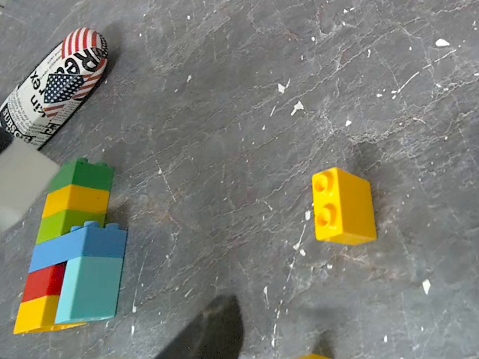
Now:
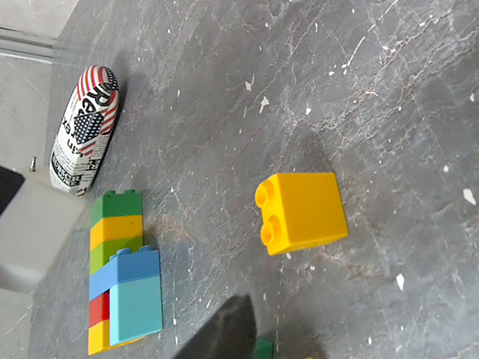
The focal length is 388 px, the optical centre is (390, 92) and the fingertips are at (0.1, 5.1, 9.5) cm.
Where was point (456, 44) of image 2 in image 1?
out of view
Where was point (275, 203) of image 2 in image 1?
[333, 193]
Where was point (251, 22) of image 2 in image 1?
[295, 32]
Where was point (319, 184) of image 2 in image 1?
[361, 188]
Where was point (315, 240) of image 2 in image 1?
[356, 236]
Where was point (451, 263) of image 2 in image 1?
out of view
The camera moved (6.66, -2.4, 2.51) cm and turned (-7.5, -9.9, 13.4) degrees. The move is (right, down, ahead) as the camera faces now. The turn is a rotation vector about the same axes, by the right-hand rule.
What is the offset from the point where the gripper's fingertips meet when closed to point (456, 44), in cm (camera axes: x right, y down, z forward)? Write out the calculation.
Same point in image 1: out of view, so can't triangulate
Depth by eye ~ 17.5 cm
Right of the camera ~ 3.0 cm
Down from the camera ~ -2.0 cm
From the fingertips = (right, down, depth) - fingertips = (3.0, -2.0, 17.5) - (0.1, 5.1, 9.5) = (2.9, -7.1, 8.0) cm
Between the fingers? no
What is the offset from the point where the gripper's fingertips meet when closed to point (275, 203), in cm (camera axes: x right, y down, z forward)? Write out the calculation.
Same point in image 1: (333, 193)
Lens distortion: small
With the camera's turn undone = (333, 193) rotated by (7.5, 9.9, -13.4) degrees = (419, 143)
Disparity in x = 419 - 275 = 144 px
Pixels from centre = 419 - 390 = 29 px
Depth = (focal length * move right - pixels from centre * move ahead) / disparity = (388 * 6.66 - 29 * 2.51) / 144 = (2584.08 - 72.79) / 144 = 2511.29 / 144 = 17.4 cm
Right of the camera ~ -5.2 cm
Down from the camera ~ 4.6 cm
From the fingertips = (right, down, depth) - fingertips = (-5.2, 4.6, 17.4) - (0.1, 5.1, 9.5) = (-5.3, -0.5, 7.9) cm
Between the fingers? no
